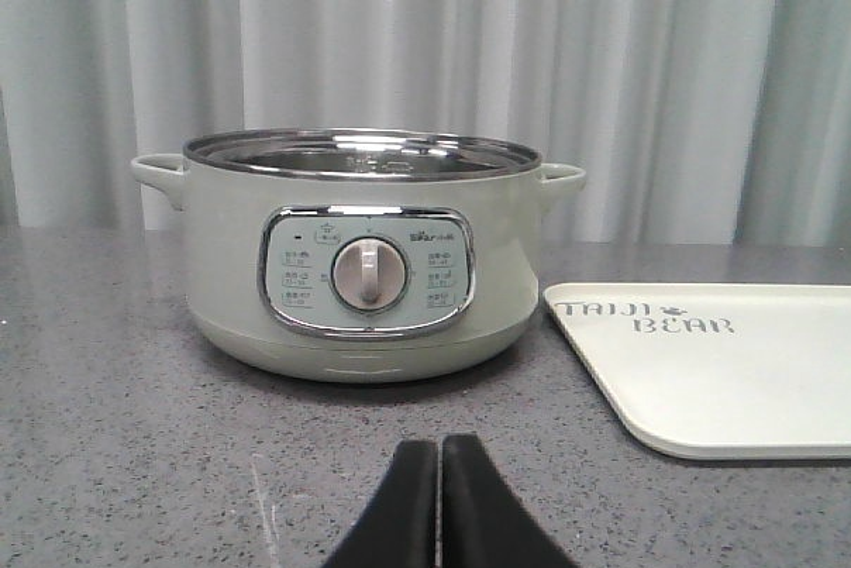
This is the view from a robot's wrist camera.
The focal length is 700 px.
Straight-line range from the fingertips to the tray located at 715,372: 15 in.
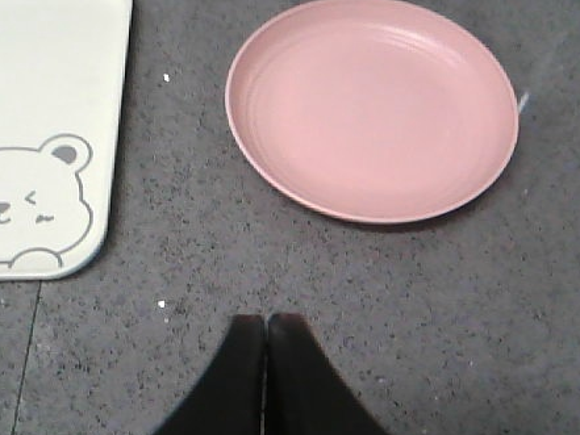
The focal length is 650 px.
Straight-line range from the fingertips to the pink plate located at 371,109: 15 in.
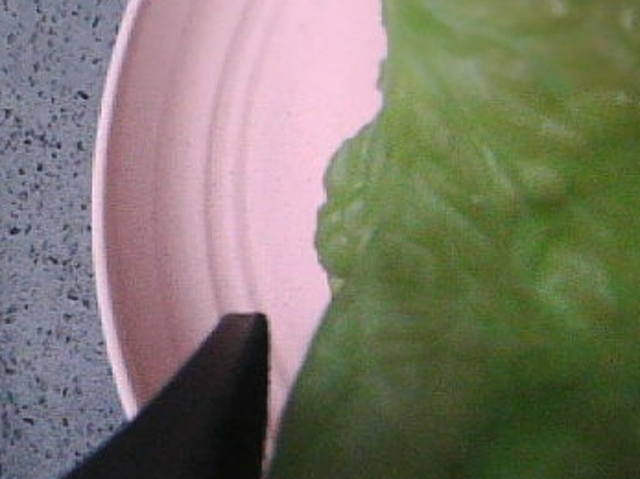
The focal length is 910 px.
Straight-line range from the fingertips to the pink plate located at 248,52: 4 in.
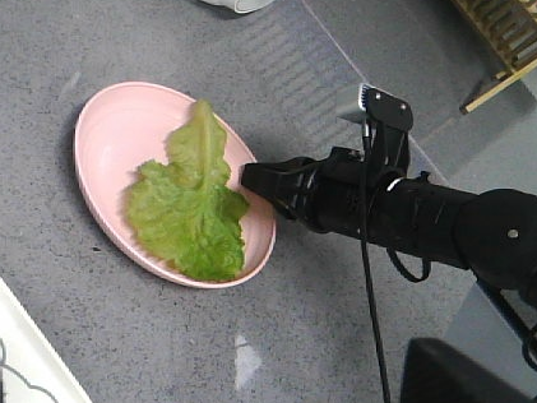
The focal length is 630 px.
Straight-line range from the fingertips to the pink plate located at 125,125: 18 in.
